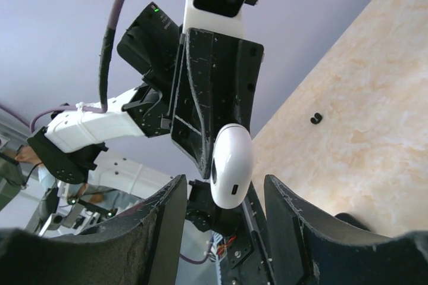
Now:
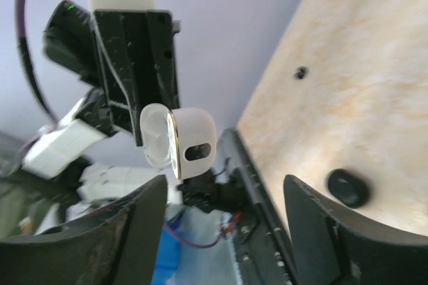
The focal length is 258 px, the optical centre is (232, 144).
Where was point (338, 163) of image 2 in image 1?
[344, 208]
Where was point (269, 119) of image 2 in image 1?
[277, 154]
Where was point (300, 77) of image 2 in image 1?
[314, 121]
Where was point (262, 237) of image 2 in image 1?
[255, 265]
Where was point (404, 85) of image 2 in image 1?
[415, 151]
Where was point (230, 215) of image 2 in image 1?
[221, 238]
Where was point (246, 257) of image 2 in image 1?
[234, 283]
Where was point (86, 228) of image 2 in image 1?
on the gripper
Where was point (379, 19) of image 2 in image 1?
[397, 89]
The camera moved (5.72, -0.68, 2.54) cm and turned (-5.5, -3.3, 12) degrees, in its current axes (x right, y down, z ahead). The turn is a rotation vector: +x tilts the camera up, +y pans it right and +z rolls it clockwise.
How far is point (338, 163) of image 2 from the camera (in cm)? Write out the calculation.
Match in image 1: (344, 208)
Lens distortion: small
With the camera's turn undone = (344, 208) rotated by (5.5, 3.3, -12) degrees = (369, 157)
Disparity in x = 369 − 338 = 31 px
Pixels from centre = 369 − 232 = 137 px
Depth = (focal length × move right − pixels from centre × move ahead) ÷ disparity = (258 × 5.72 − 137 × 2.54) ÷ 31 = (1475.76 − 347.98) ÷ 31 = 1127.78 ÷ 31 = 36.4 cm
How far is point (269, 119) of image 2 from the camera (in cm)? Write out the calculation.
Match in image 1: (277, 154)
Lens distortion: small
With the camera's turn undone = (277, 154) rotated by (5.5, 3.3, -12) degrees = (291, 118)
Disparity in x = 291 − 269 = 22 px
Pixels from centre = 291 − 232 = 59 px
Depth = (focal length × move right − pixels from centre × move ahead) ÷ disparity = (258 × 5.72 − 59 × 2.54) ÷ 22 = (1475.76 − 149.86) ÷ 22 = 1325.9 ÷ 22 = 60.3 cm
